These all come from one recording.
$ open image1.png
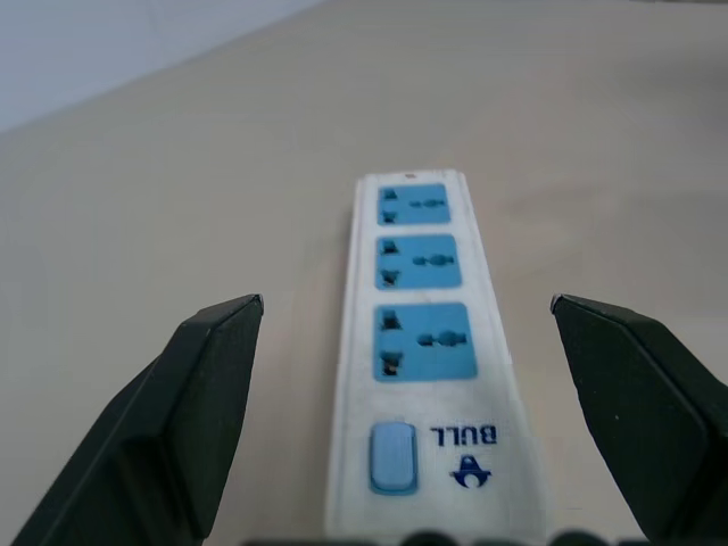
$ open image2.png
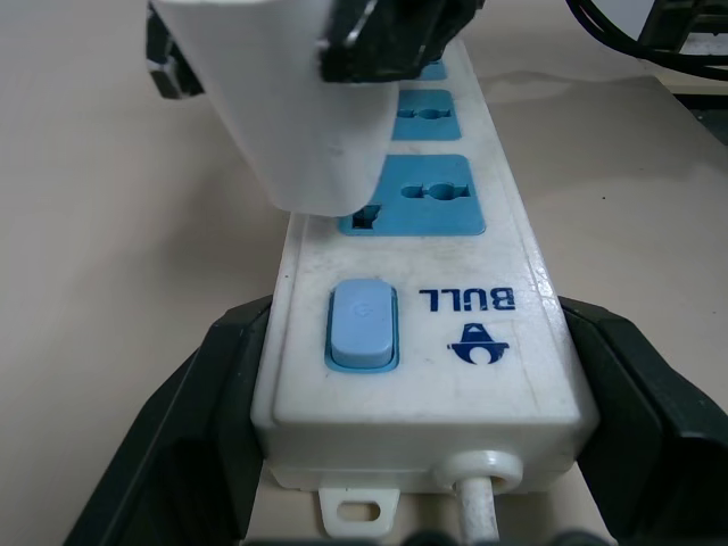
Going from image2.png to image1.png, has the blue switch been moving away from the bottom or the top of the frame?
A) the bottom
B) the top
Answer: B
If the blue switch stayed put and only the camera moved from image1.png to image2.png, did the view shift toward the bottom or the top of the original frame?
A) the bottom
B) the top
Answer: A
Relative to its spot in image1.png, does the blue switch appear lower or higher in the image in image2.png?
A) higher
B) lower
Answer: A
